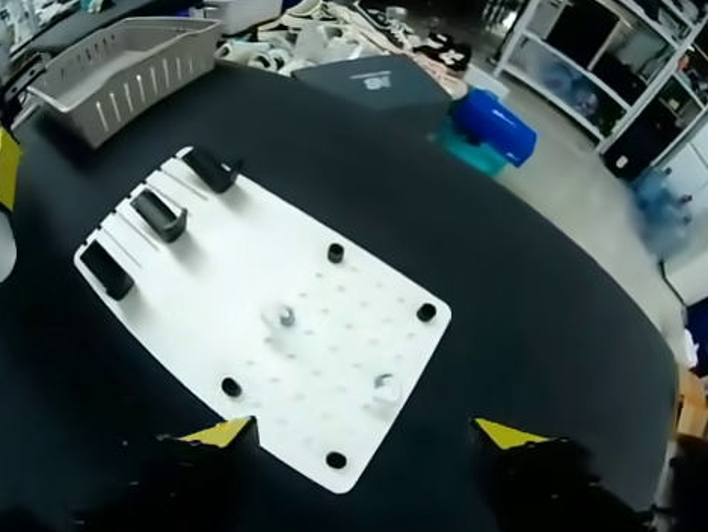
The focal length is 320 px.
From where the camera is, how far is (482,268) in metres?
0.27

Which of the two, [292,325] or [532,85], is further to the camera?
[532,85]

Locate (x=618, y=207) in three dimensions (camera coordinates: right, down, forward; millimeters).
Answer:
(1982, -518, 1780)

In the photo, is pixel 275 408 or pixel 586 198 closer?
pixel 275 408

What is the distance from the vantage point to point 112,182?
0.846ft

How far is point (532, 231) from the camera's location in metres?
0.31

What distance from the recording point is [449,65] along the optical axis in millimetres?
919

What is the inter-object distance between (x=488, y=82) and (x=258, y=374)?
162.9cm

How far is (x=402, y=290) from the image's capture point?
0.24 metres

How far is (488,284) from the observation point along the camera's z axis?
0.26 m

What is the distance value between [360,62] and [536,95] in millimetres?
2655

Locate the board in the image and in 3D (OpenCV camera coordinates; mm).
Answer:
(200,280), at (-114, 8, 217)

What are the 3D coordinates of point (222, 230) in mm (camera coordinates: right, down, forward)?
(-105, -30, 239)

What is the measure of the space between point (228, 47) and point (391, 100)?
540mm

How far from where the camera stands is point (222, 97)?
13.47 inches

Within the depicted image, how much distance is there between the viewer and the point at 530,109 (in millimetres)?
2141

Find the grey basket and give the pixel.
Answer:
(124, 52)

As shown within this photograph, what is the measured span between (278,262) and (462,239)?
0.17 m
